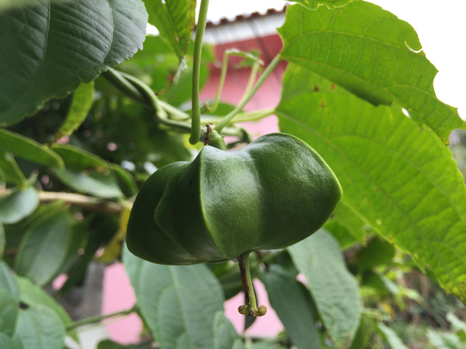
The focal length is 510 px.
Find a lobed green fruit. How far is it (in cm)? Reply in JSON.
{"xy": [232, 202], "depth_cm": 11.4}
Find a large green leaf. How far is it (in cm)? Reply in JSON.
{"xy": [44, 248], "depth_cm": 24.5}
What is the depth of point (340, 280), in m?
0.208
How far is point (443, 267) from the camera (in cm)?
15.2
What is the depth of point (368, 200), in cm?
16.8
